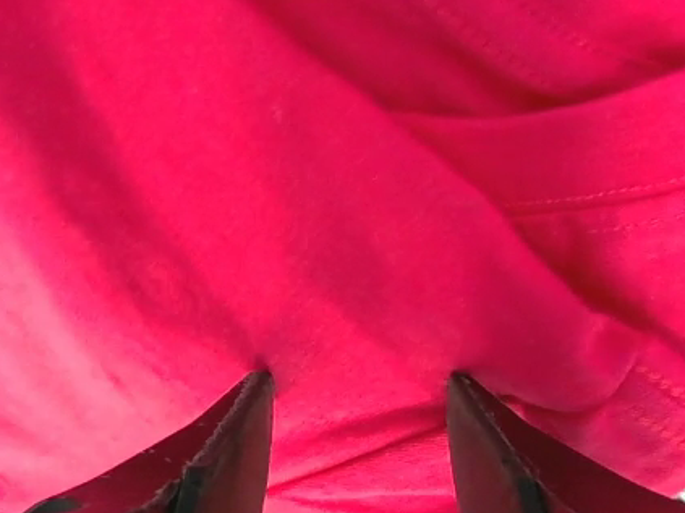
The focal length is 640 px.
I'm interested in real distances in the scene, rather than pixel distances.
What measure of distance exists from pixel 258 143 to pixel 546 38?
56 mm

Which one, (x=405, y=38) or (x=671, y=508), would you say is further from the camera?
(x=405, y=38)

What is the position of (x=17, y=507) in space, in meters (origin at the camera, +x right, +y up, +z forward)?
(-0.092, -0.071, 0.175)

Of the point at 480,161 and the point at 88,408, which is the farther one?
the point at 88,408

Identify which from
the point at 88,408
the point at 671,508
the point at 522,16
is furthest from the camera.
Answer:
the point at 88,408

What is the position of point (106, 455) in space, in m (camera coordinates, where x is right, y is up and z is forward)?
(-0.061, -0.051, 0.162)

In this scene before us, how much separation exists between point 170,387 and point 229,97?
0.068 m

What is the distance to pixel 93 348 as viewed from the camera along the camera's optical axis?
144 millimetres

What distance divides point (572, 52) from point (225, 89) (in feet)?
0.206

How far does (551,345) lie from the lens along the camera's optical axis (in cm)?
13.0

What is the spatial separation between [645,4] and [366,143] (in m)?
0.053

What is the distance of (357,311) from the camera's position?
13.6cm

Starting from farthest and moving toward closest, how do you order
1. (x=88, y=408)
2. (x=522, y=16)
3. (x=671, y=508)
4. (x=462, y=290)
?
1. (x=88, y=408)
2. (x=462, y=290)
3. (x=522, y=16)
4. (x=671, y=508)

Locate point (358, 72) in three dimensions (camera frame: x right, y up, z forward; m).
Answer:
(0.003, 0.034, 0.119)

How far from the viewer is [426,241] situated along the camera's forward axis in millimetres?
128

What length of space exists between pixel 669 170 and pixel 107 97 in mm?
107

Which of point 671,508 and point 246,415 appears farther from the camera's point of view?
point 246,415

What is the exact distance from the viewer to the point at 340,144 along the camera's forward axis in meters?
0.123

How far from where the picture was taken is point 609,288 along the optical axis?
128 millimetres

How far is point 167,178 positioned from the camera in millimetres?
131

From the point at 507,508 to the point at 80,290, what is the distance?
9.8 centimetres

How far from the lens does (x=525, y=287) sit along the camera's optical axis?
12.8 cm

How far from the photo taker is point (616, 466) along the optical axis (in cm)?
14.4
